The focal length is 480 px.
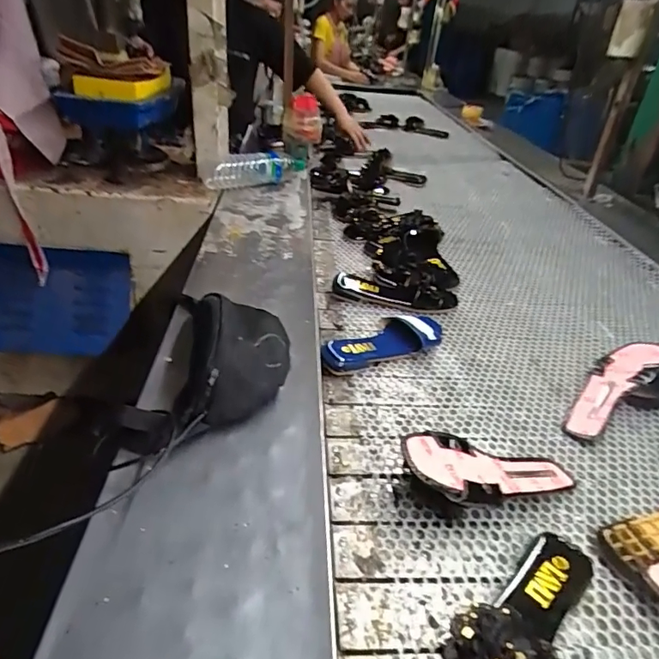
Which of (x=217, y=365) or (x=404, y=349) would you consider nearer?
(x=217, y=365)

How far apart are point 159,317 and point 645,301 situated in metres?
1.249

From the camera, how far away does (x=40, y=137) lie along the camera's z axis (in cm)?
131.9

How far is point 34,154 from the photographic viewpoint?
1274 millimetres

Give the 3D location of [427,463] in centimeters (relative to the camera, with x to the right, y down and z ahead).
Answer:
(11.1, 15.1, 54.1)

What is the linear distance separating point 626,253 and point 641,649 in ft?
3.474

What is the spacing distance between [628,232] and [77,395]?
1.848 metres

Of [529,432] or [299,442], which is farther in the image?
[529,432]

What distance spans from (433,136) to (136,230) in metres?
1.901

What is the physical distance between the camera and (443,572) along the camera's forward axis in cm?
50.9

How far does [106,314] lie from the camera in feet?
4.637

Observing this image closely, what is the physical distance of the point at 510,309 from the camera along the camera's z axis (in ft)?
3.261

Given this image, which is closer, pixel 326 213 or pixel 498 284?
pixel 498 284

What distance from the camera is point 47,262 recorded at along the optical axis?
1.354 m

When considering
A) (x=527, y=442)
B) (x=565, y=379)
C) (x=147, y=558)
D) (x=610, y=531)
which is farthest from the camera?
(x=565, y=379)

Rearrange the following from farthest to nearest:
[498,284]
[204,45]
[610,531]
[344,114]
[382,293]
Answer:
[344,114] → [204,45] → [498,284] → [382,293] → [610,531]

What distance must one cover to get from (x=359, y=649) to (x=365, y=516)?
14.0cm

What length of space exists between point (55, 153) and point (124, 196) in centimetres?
27.5

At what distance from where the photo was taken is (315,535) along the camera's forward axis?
496 millimetres

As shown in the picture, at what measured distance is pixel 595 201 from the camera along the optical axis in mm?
1526

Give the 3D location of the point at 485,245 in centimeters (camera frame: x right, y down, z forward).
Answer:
(40.9, -22.0, 126.3)

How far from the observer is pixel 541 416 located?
0.724m

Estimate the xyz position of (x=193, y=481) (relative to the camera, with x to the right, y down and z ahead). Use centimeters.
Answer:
(-15.3, 17.1, 54.1)
